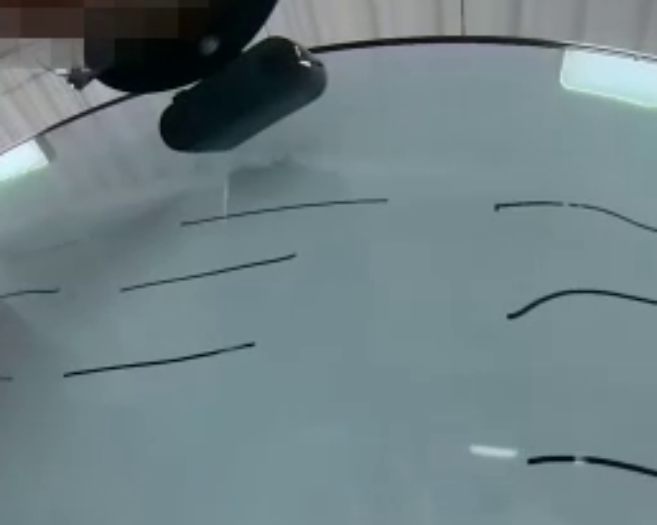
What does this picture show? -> A smooth grey-white surface marked with short dark lines, with a dark rounded object near the top left.
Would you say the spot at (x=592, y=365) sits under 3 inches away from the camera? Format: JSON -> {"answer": false}
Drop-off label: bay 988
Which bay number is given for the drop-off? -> Bay 988
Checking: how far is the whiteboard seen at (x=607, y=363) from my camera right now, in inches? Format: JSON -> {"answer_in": 4.5}
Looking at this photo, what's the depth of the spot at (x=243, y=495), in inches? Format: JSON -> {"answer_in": 4.3}
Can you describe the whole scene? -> A pale, glossy surface with a dark curved edge fills most of the view, and several short black lines are drawn across it. Dark, rounded parts reach in at the upper left, next to a pixelated patch. Bright patches that look like reflected lights show near the upper corners, and a light, ridged background is visible beyond the edge.
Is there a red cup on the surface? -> No, there isn't.
